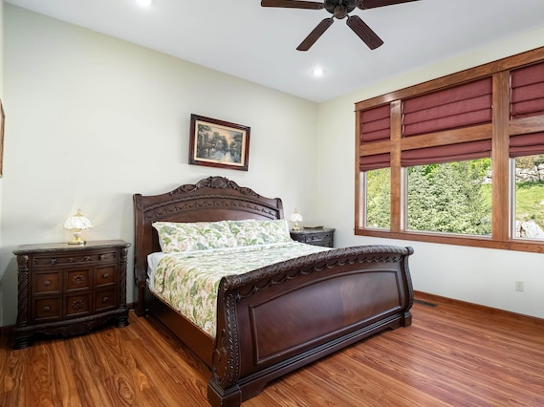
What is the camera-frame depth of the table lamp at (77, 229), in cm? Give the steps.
Edges: (78, 209), (78, 245)
Physical span across the view ≈ 34.6 cm
Span in the image = 245 - 209 = 36 px
Focal length ≈ 300 px
Distance = focal length · physical span / span in the image = 300 · 34.6 / 36 = 288.3 cm
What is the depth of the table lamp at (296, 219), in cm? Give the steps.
Edges: (295, 208), (296, 230)
Physical span across the view ≈ 35.7 cm
Span in the image = √((296 - 295)² + (230 - 208)²) = 22 px
Distance = focal length · physical span / span in the image = 300 · 35.7 / 22 = 486.8 cm
